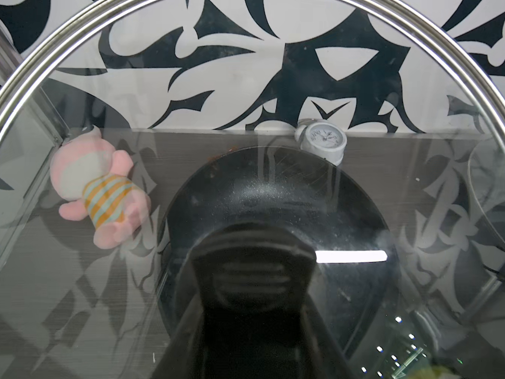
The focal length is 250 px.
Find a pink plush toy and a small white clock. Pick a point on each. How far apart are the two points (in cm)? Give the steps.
Pink plush toy: at (99, 191), depth ≈ 40.7 cm
Small white clock: at (324, 140), depth ≈ 50.4 cm
Gap in the image plane ≈ 40.4 cm
Depth gap = 50.4 - 40.7 = 9.7 cm
Distance = sqrt(gap in the image plane^2 + depth gap^2) = sqrt(40.4^2 + 9.7^2) = 41.5 cm
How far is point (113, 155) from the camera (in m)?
0.45
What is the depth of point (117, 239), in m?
0.40
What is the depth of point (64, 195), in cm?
40.6
